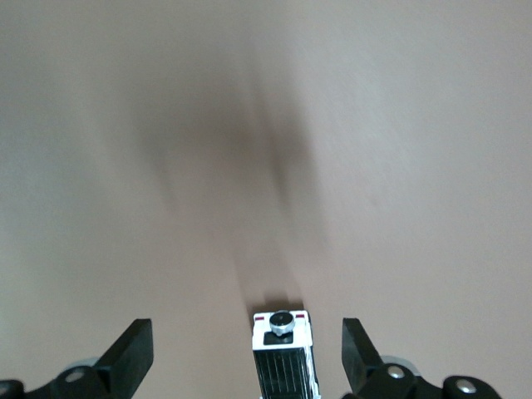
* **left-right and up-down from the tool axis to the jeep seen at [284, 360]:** right 1 in, down 3 in
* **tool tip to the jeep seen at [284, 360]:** 4 in
